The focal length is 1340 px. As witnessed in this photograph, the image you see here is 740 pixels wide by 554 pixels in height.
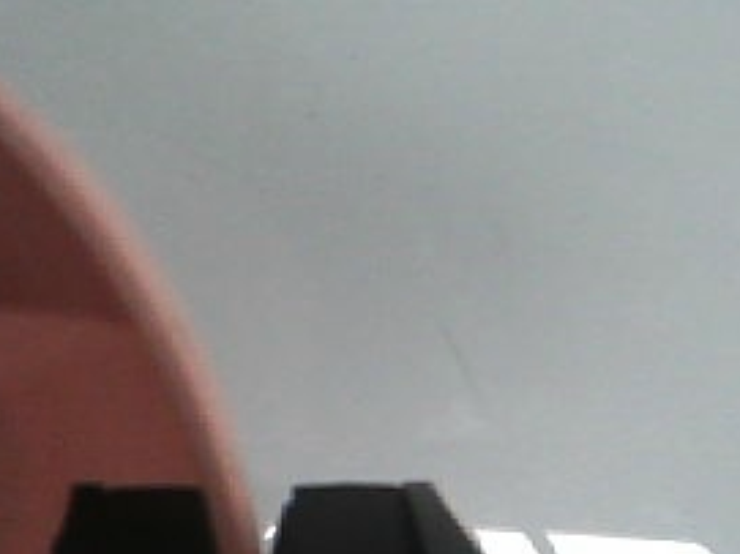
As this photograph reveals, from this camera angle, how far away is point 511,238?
24.8 centimetres

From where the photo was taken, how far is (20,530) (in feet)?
0.530

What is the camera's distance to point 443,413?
9.77 inches

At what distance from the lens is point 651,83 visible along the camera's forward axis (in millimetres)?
249

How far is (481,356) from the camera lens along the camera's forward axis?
248 millimetres

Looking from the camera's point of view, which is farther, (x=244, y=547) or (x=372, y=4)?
(x=372, y=4)

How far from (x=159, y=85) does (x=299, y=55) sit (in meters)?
0.026

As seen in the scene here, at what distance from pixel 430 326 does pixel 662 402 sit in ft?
0.141

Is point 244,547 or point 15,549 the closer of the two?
point 244,547

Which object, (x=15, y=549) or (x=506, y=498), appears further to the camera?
(x=506, y=498)

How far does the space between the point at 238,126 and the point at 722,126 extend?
8.7 centimetres

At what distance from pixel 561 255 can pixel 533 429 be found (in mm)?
32

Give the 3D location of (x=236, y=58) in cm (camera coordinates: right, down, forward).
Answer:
(-2.5, -4.0, 24.6)

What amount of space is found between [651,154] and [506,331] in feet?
0.135

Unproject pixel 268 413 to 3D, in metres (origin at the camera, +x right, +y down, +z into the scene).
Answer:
(-0.019, 0.025, 0.247)

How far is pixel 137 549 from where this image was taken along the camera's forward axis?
103mm

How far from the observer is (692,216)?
0.249 metres

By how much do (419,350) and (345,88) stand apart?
0.164 ft

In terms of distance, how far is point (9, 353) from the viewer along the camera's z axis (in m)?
0.162

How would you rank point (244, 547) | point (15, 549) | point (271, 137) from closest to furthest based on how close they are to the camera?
point (244, 547) < point (15, 549) < point (271, 137)

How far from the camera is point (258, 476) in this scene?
24.7 cm

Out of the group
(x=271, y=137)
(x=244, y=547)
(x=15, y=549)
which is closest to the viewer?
(x=244, y=547)

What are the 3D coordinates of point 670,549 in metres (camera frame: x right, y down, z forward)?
(0.053, 0.048, 0.249)
